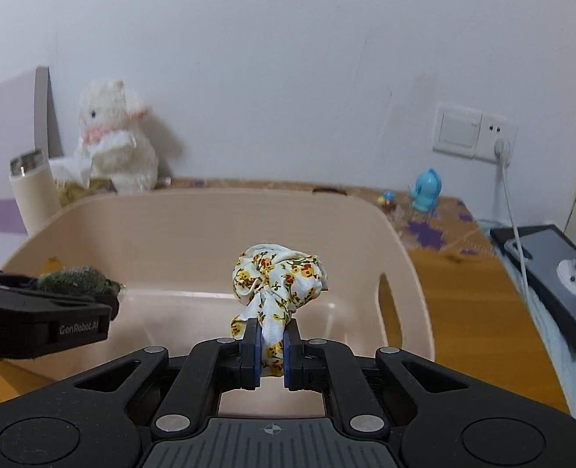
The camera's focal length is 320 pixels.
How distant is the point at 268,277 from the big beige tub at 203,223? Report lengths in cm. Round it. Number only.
17
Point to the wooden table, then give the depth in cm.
463,295, 34cm
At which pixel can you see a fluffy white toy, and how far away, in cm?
113,148, 46cm
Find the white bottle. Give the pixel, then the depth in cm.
34,193, 34cm
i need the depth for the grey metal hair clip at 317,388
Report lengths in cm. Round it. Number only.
can't see any grey metal hair clip
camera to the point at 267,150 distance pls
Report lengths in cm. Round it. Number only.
58
